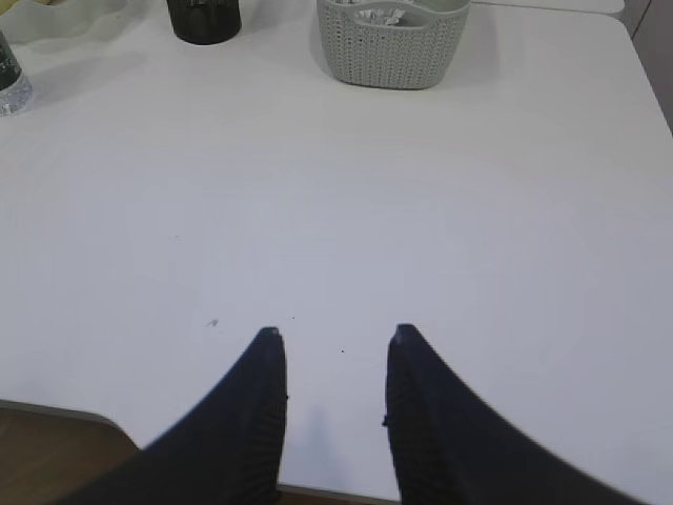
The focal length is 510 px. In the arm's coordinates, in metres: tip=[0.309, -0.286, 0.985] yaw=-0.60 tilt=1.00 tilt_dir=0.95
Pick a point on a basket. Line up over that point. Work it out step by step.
Basket: at (394, 47)
Going straight down, the gripper lands at: (318, 476)
Error right in the picture: about 0.073 m
Error up in the picture: about 0.370 m
Picture right, in the arm's axes = (cos(yaw), sin(yaw)) = (cos(-0.60), sin(-0.60)) = (0.825, -0.565)
Picture up, in the arm's axes = (-sin(yaw), cos(yaw)) = (0.565, 0.825)
Move = error right * picture right + error up * picture up = 0.073 * (0.825, -0.565) + 0.370 * (0.565, 0.825) = (0.269, 0.264) m
Goal = tip + move = (0.309, -0.286) + (0.269, 0.264) = (0.578, -0.022) m
Length of the move = sqrt(0.269^2 + 0.264^2) = 0.377 m
Already lined up (within 0.02 m)? 0.377 >= 0.02, so no
